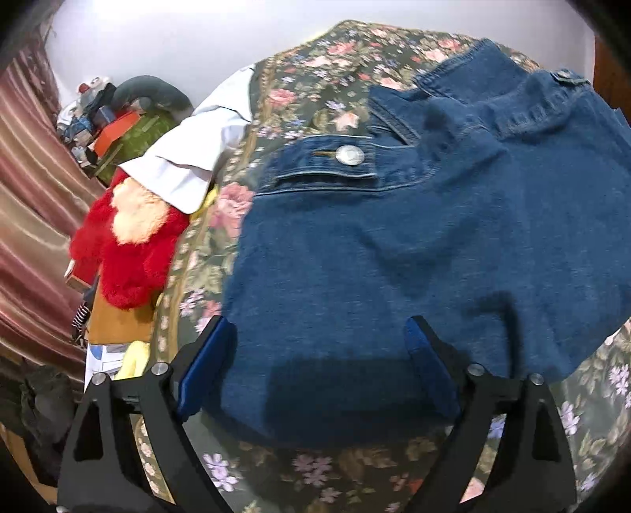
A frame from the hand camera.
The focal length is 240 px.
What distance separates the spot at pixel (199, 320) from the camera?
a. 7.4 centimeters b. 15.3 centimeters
b. 15.3 centimeters

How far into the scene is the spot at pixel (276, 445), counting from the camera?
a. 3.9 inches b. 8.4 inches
a. 3.9 inches

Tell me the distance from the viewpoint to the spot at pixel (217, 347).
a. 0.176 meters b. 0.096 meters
b. 0.096 meters

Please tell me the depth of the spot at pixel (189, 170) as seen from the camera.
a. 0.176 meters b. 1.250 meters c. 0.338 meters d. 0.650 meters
c. 0.338 meters

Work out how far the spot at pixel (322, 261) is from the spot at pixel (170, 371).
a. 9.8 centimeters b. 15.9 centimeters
a. 9.8 centimeters

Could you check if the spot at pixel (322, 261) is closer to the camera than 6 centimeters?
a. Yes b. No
b. No

